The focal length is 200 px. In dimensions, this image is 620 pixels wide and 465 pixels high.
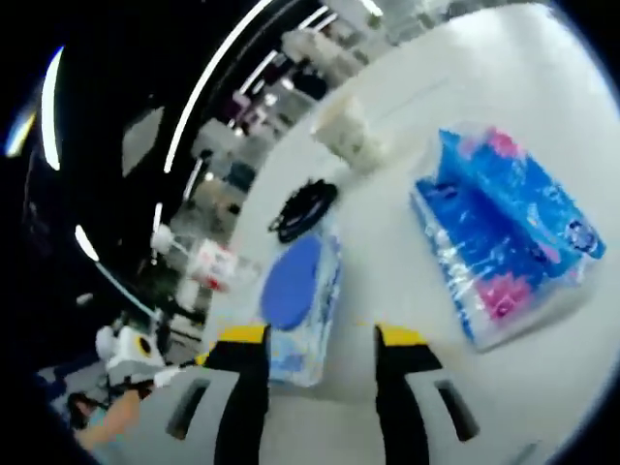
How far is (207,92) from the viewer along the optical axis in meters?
3.507

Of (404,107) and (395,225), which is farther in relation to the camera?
(404,107)

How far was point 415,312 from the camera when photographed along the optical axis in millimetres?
118

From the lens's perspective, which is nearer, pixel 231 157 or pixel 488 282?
pixel 488 282

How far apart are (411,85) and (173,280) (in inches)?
217.24

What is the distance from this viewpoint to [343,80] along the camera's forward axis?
77.16 inches

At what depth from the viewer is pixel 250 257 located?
409 mm

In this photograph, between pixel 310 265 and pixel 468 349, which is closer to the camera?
pixel 468 349

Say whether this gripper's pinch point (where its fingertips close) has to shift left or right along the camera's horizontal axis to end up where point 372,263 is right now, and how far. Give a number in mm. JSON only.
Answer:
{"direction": "right", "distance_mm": 32}

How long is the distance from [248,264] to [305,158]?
0.979 feet

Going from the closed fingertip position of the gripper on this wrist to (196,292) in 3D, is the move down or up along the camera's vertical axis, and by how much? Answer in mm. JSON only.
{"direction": "down", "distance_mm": 478}

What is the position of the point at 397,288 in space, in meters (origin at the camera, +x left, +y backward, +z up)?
(-0.055, -0.138, -0.038)

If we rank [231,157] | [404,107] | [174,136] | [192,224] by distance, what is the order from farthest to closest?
[192,224] > [174,136] > [231,157] > [404,107]

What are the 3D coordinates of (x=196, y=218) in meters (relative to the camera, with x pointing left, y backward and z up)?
(3.064, -4.404, 0.410)

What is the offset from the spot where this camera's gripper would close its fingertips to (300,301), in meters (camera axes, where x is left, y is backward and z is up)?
(0.028, -0.038, 0.000)

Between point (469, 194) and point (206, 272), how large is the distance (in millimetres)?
265

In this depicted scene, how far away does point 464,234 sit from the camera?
109mm

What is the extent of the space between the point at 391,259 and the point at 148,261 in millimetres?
5813

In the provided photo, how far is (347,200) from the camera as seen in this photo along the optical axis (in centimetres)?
24.2

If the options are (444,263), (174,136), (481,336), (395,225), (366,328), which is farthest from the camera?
(174,136)

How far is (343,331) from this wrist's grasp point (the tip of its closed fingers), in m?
0.035

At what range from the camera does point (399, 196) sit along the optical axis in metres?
0.180

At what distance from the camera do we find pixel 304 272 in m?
0.189

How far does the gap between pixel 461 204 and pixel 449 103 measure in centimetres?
16.7

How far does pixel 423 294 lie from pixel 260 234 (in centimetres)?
36.5

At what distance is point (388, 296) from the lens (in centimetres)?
14.0

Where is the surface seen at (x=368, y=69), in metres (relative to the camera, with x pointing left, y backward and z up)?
(-0.172, -0.546, 0.595)
